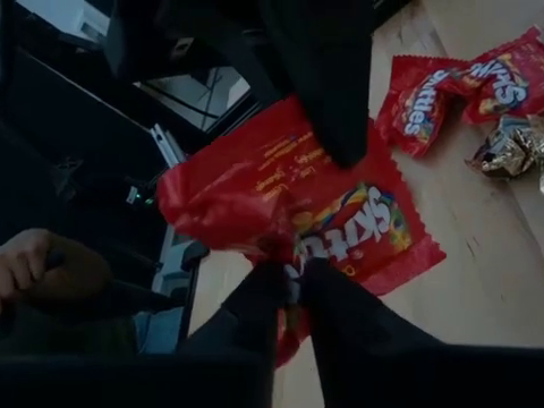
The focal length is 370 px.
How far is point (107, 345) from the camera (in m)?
0.618
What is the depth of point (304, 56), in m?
0.103
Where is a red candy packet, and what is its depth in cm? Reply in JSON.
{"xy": [411, 115], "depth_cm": 27.5}
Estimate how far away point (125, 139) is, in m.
2.804
